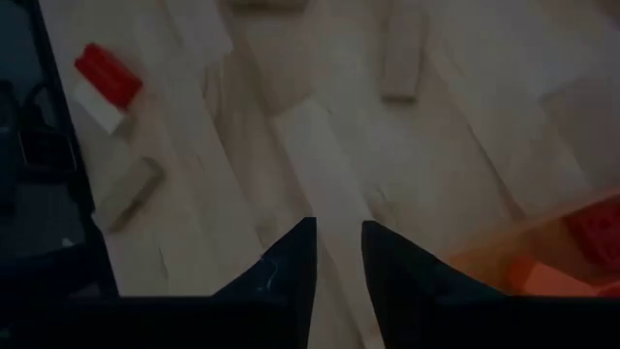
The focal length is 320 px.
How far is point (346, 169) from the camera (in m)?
0.25
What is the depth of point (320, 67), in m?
0.27
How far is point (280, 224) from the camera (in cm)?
25.6
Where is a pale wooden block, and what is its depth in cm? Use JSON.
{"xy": [327, 182], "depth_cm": 25.1}
